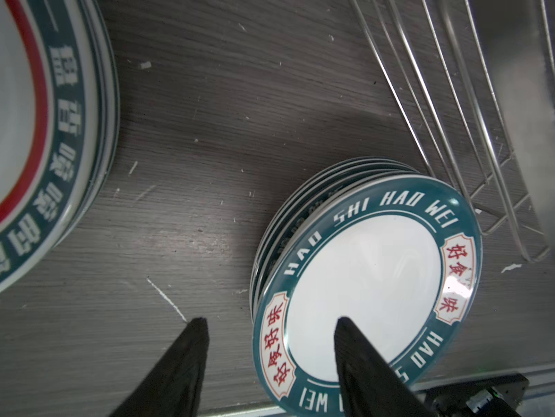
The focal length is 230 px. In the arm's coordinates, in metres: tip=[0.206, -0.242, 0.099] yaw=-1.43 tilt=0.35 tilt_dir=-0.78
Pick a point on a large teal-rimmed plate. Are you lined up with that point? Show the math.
Large teal-rimmed plate: at (381, 262)
Where the gripper would land: (233, 239)
Gap right in the picture ≈ 0.105 m
Gap up in the picture ≈ -0.014 m
Picture right, in the arm's axes = (cos(yaw), sin(yaw)) = (cos(-1.43), sin(-1.43)) = (0.140, -0.990)
Picture up, in the arm's axes = (-sin(yaw), cos(yaw)) = (0.990, 0.140)
Move = gap right × picture right + gap up × picture up = 0.105 × (0.140, -0.990) + (-0.014) × (0.990, 0.140) = (0.001, -0.106) m
Target = tip + move = (0.206, -0.242) + (0.001, -0.106) = (0.207, -0.348) m
Length of the move = √(0.001² + (-0.106)²) = 0.106 m
Lined up (within 0.02 m)? 0.106 ≥ 0.02, so no
